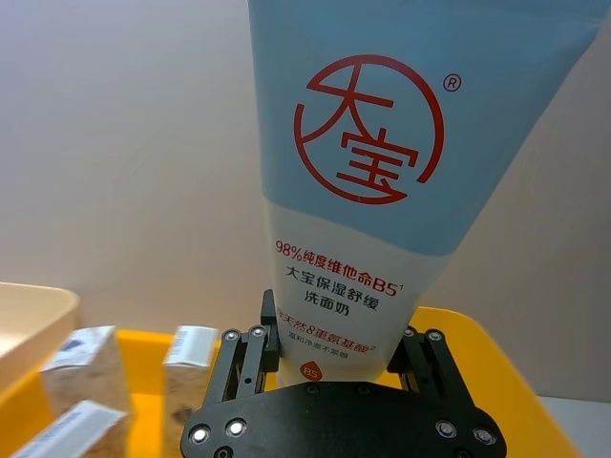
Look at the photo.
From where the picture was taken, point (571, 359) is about 44.2 centimetres away.
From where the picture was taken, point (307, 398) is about 11.8 centimetres away.
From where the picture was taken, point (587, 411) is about 43.9 centimetres away.
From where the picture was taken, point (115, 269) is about 45.8 centimetres away.
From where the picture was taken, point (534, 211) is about 40.1 centimetres away.
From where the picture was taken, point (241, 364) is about 14.3 centimetres away.
